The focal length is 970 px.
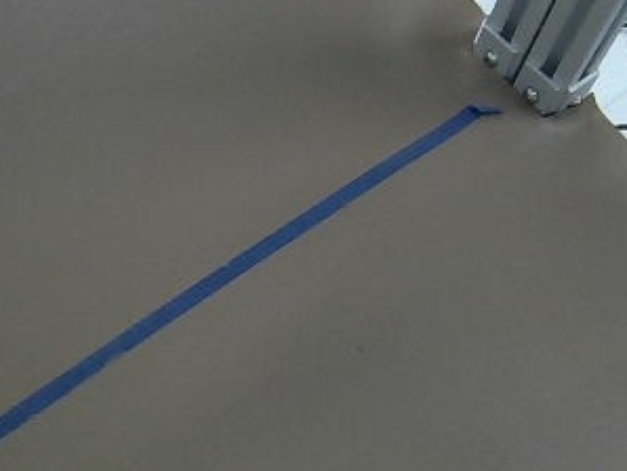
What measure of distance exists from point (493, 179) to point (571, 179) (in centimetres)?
4.5

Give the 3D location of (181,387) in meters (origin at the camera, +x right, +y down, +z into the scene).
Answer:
(-0.063, 0.073, 0.459)

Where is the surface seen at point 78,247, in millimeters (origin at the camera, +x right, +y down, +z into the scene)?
(-120, 6, 493)

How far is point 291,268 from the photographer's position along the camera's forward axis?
0.505 metres

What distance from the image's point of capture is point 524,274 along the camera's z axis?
525 millimetres

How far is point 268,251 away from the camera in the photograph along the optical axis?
509mm

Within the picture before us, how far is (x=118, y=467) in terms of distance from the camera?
43.2 cm

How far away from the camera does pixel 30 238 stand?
1.609ft

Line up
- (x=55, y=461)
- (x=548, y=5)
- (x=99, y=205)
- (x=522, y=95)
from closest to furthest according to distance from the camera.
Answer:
(x=55, y=461)
(x=99, y=205)
(x=548, y=5)
(x=522, y=95)

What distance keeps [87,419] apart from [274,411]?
0.089 m

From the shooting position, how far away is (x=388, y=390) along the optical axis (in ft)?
1.562

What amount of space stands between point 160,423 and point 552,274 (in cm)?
22.3

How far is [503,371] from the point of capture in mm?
492

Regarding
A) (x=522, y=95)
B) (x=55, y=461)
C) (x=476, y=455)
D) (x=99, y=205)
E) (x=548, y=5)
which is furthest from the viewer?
(x=522, y=95)

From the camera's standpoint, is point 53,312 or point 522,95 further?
point 522,95

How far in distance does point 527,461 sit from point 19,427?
0.789 feet

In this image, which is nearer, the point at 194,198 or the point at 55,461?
the point at 55,461

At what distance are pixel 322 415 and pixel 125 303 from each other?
113 mm

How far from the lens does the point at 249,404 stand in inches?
18.10

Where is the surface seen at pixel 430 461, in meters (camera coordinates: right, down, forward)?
(0.055, 0.107, 0.459)

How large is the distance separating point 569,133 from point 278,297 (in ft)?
0.671

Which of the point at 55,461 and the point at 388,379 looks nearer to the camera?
the point at 55,461

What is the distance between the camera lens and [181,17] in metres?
0.588
